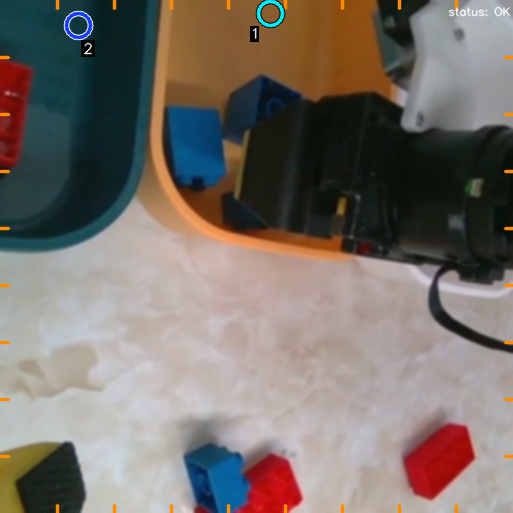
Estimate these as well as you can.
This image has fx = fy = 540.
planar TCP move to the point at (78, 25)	left by 5.0 inches / up by 2.6 inches
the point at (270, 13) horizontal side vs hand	left
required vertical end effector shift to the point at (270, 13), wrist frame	up by 2.9 inches
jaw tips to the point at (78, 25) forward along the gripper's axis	10.1 inches
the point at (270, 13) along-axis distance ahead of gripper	13.8 inches
